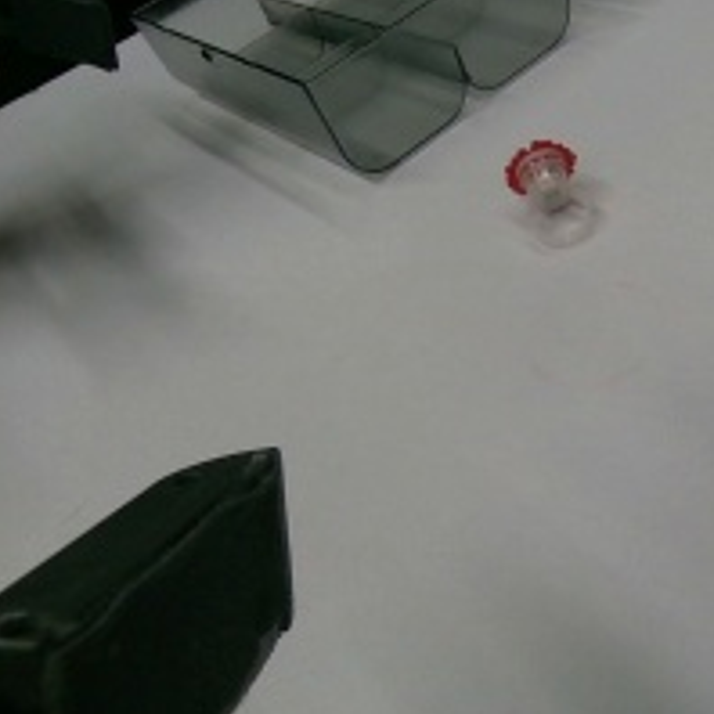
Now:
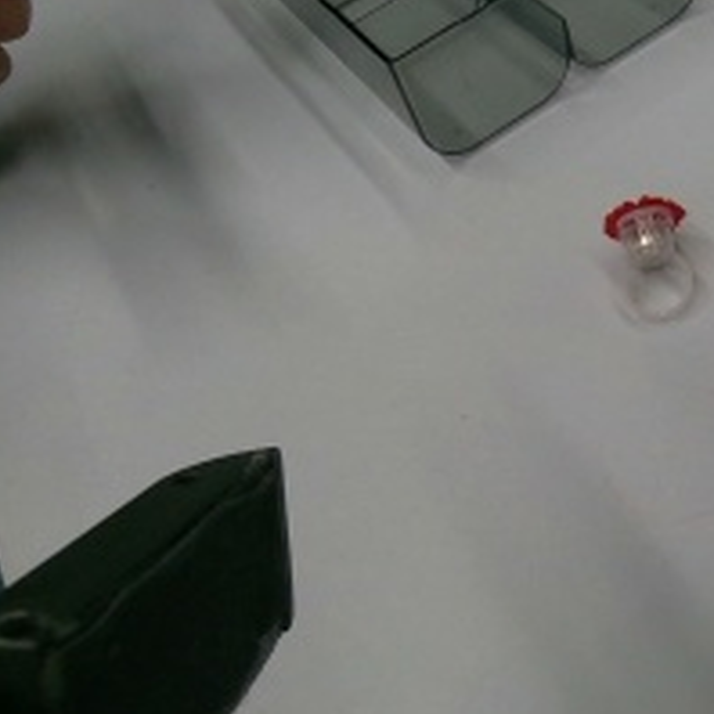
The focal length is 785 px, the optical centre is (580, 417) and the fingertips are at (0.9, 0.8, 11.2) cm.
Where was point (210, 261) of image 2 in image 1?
[158, 304]
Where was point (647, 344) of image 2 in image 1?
[557, 268]
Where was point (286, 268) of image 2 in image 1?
[229, 292]
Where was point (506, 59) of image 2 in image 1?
[412, 100]
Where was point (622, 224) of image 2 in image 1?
[520, 172]
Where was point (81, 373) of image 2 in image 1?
[43, 411]
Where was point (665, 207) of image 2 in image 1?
[555, 149]
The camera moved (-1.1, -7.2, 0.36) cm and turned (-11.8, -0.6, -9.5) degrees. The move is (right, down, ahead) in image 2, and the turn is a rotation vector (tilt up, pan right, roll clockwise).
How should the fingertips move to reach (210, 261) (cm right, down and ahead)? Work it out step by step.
Match in image 1: (158, 304)
Lens distortion: small
Corrected for the turn = (158, 304) rotated by (11.8, 0.6, 9.5) degrees = (182, 60)
Disparity in y = 60 - 261 = -201 px
Pixels from centre = 60 - 417 = -357 px
Depth = (focal length * move down - pixels from centre * move ahead) / disparity = (785 * (-7.2) - (-357) * 0.36) / (-201) = (-5652 - (-128.52)) / (-201) = -5523.48 / (-201) = 27.5 cm
Right of the camera = (x - centre x) * depth / focal length = (210 - 580) * 27.5 / 785 = -13.0 cm
Down from the camera = (y - centre y) * depth / focal length = (261 - 417) * 27.5 / 785 = -5.5 cm
Offset = (right, down, depth) - fingertips = (-13.0, -5.5, 27.5) - (0.9, 0.8, 11.2) = (-13.9, -6.3, 16.3) cm
Is that point where the fingertips would close? no
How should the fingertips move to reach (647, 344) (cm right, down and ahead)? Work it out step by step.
Match in image 1: (557, 268)
Lens distortion: small
Corrected for the turn = (557, 268) rotated by (11.8, 0.6, 9.5) degrees = (604, 91)
Disparity in y = 91 - 344 = -253 px
Pixels from centre = 91 - 417 = -326 px
Depth = (focal length * move down - pixels from centre * move ahead) / disparity = (785 * (-7.2) - (-326) * 0.36) / (-253) = (-5652 - (-117.36)) / (-253) = -5534.64 / (-253) = 21.9 cm
Right of the camera = (x - centre x) * depth / focal length = (647 - 580) * 21.9 / 785 = 1.9 cm
Down from the camera = (y - centre y) * depth / focal length = (344 - 417) * 21.9 / 785 = -2.0 cm
Offset = (right, down, depth) - fingertips = (1.9, -2.0, 21.9) - (0.9, 0.8, 11.2) = (1.0, -2.8, 10.7) cm
Is that point where the fingertips would close? no
